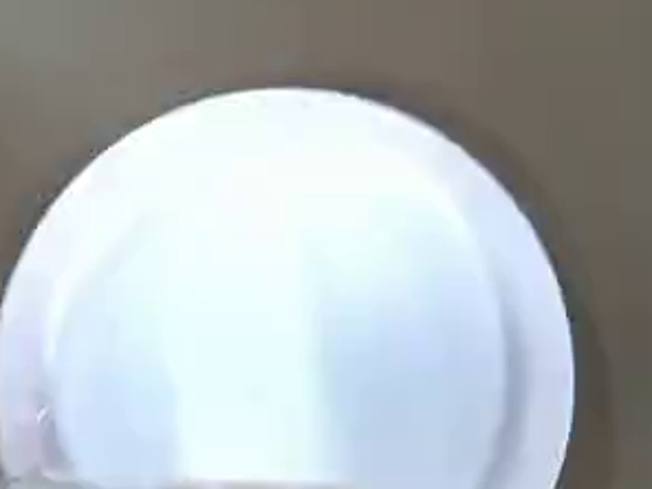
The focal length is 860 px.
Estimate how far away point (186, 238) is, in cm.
28.8
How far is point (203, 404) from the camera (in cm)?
28.5
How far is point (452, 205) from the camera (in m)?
0.27
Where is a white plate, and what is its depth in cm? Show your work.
Location: (283, 287)
Edge pixels: (17, 265), (567, 328)
Size in pixels = sqrt((567 - 17)^2 + (328 - 265)^2) = 554 px
Actual size ≈ 17.9 cm
Distance from the camera = focal length * actual size / size in pixels = 860 * 17.9 / 554 = 27.8 cm
